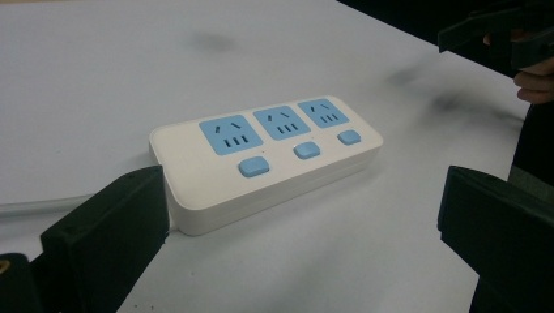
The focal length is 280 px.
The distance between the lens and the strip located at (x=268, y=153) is 7.4 inches.
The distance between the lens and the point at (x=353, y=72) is 14.5 inches.
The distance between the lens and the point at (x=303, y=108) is 9.2 inches.
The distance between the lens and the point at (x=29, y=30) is 11.1 inches.
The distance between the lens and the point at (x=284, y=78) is 12.6 inches.
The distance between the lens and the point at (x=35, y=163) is 7.2 inches.
